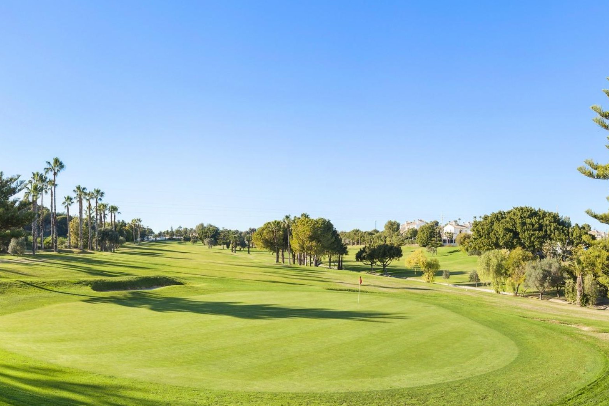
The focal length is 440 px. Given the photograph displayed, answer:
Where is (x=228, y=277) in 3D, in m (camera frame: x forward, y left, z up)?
(53.87, 9.22, -9.08)

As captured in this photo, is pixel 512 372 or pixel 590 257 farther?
pixel 590 257

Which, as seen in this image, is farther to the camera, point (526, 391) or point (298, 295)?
point (298, 295)

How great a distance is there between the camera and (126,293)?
34.2 metres

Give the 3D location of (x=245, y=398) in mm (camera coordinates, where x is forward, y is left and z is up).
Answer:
(12047, 1607, -5385)

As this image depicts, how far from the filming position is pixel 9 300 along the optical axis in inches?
1168

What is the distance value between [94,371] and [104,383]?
1.66 metres

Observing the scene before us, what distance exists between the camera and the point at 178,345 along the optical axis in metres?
18.2

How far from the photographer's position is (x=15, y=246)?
2690 inches

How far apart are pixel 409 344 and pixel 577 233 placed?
235 ft

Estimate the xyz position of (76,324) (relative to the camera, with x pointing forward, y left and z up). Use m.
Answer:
(22.39, 11.31, -6.07)

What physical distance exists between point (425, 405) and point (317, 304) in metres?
19.3

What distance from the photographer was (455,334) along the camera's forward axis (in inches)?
843

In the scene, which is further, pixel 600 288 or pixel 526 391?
pixel 600 288

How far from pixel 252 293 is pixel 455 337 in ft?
65.9

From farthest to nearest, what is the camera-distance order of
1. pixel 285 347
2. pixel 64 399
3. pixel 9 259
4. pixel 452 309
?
pixel 9 259, pixel 452 309, pixel 285 347, pixel 64 399

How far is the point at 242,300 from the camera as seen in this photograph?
31884mm

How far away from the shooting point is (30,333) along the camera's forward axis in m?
20.2

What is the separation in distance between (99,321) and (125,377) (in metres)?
10.6

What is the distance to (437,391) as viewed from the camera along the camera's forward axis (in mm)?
12693

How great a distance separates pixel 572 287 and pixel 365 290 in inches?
1450

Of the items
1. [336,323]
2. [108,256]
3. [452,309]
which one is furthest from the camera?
[108,256]

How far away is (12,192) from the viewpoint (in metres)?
40.3
